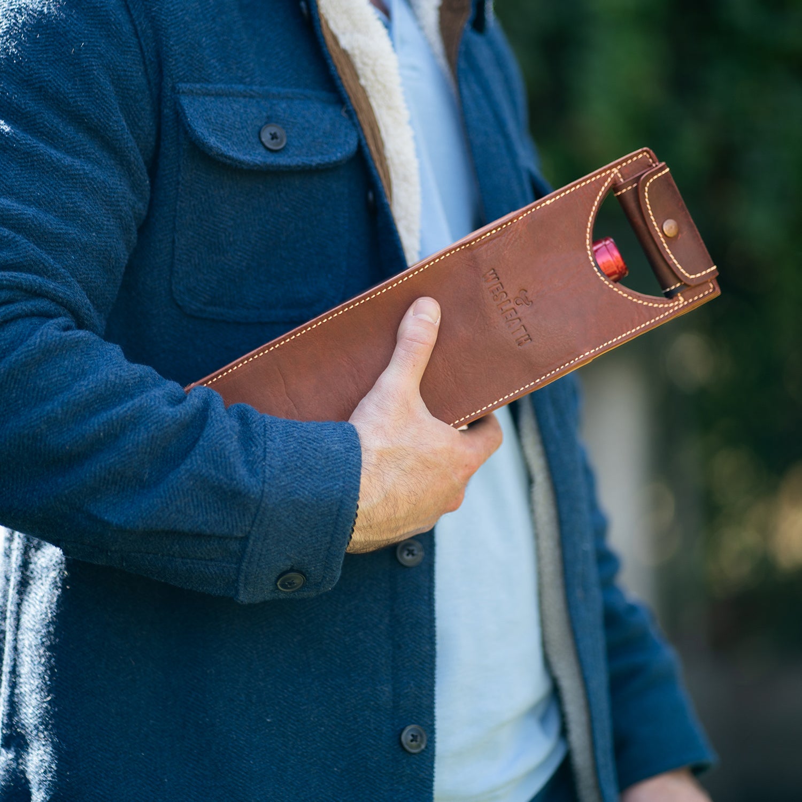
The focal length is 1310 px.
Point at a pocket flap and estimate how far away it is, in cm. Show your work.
Position in the image: (260, 108)
Edges: (181, 113), (357, 139)
Span in the image = √((357 - 181)² + (139 - 113)²) = 178 px
Actual span ≈ 13.2 cm
Depth = focal length × actual span / span in the image = 1310 × 13.2 / 178 = 97.1 cm
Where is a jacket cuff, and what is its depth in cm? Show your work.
Position in the image: (302, 511)
Edges: (278, 598), (326, 423)
Span in the image = √((326 - 278)² + (598 - 423)²) = 181 px
Actual span ≈ 12.2 cm
Depth = focal length × actual span / span in the image = 1310 × 12.2 / 181 = 88.3 cm
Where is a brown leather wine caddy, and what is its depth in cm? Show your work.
Position in the image: (492, 309)
Edges: (187, 389), (696, 232)
Span in the image = √((696 - 187)² + (389 - 232)²) = 533 px
Actual span ≈ 39.3 cm
Depth = focal length × actual span / span in the image = 1310 × 39.3 / 533 = 96.6 cm
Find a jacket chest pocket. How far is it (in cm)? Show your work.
Position in the image: (261, 203)
Edges: (255, 321), (268, 90)
Span in the image = √((268 - 255)² + (321 - 90)²) = 231 px
Actual span ≈ 17.2 cm
Depth = focal length × actual span / span in the image = 1310 × 17.2 / 231 = 97.5 cm
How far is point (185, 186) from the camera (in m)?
0.946
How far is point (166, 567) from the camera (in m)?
0.876
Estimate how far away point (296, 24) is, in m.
1.009
